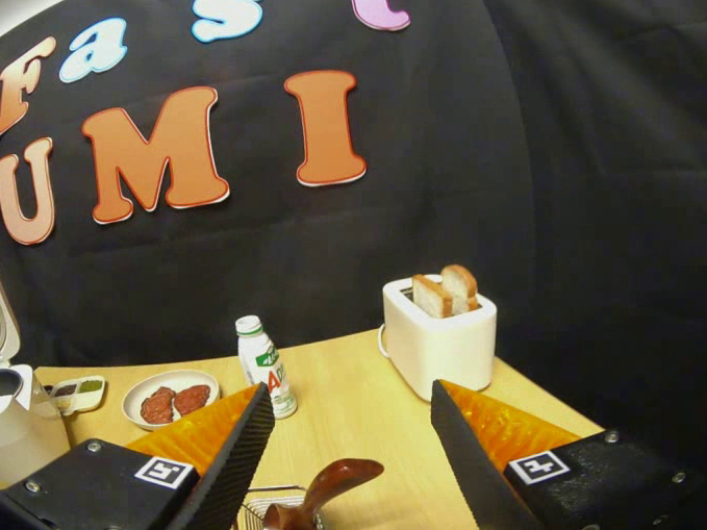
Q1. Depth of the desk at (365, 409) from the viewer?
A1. Roughly 456 millimeters.

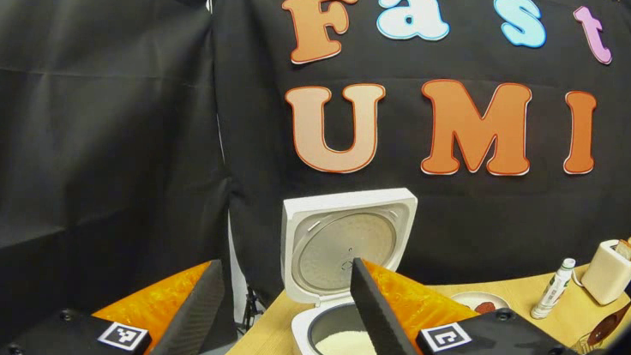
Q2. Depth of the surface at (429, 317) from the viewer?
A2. Roughly 89 millimeters.

